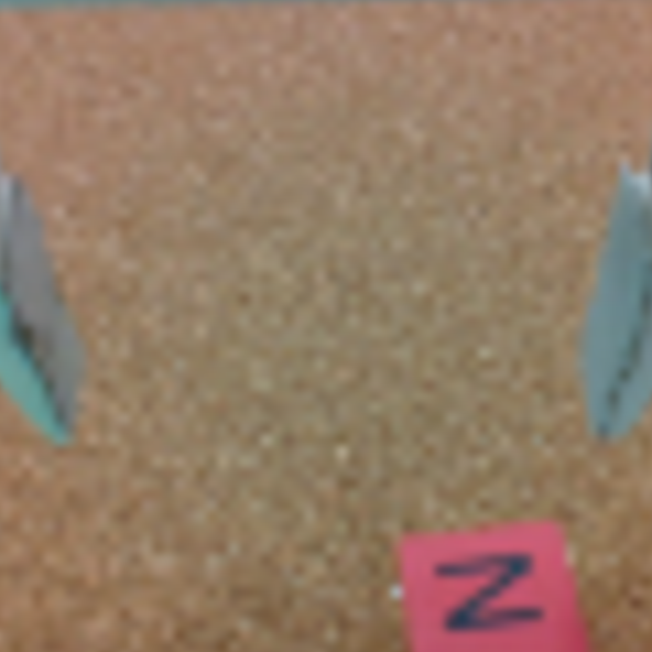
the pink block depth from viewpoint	22.7cm
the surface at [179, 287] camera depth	35.3cm
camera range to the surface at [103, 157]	40.2cm
